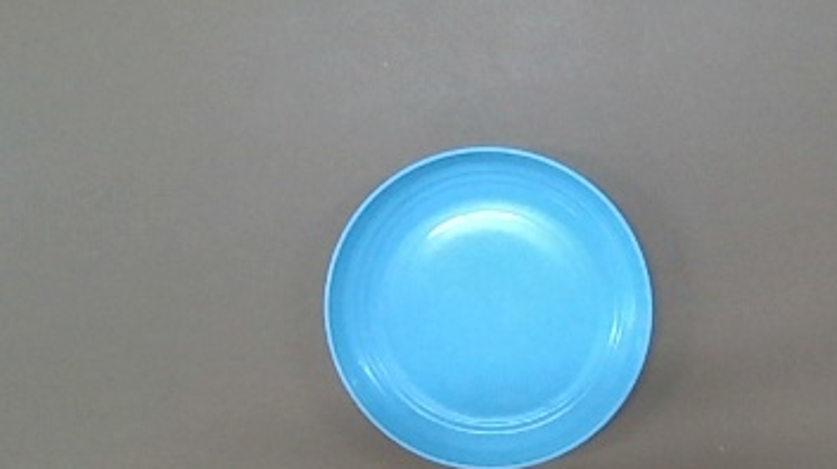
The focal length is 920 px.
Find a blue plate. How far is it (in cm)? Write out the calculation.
Pixel: (487, 285)
Opposite edges: (326, 309), (650, 309)
Size in pixels = 650 - 326 = 324 px
Actual size: about 19.6 cm
Depth = focal length * actual size / size in pixels = 920 * 19.6 / 324 = 55.7 cm
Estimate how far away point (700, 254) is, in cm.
57.3
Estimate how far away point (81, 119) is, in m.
0.564
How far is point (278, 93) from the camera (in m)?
0.561
